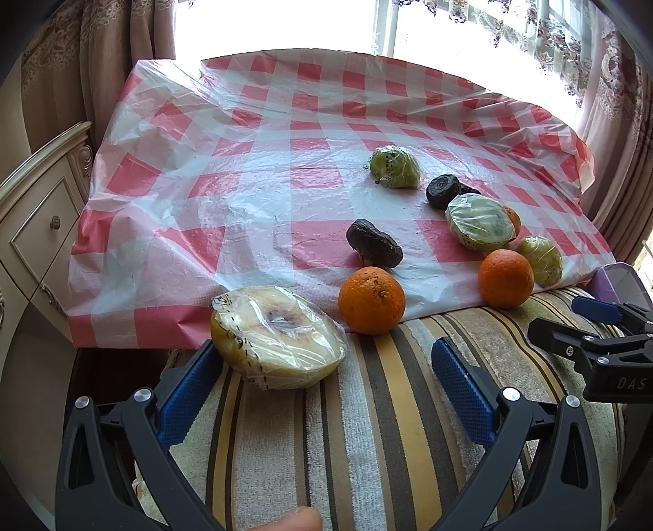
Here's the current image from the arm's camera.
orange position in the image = (372,300)
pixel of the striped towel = (367,429)
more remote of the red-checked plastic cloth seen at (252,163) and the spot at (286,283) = red-checked plastic cloth seen at (252,163)
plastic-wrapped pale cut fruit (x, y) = (277,335)
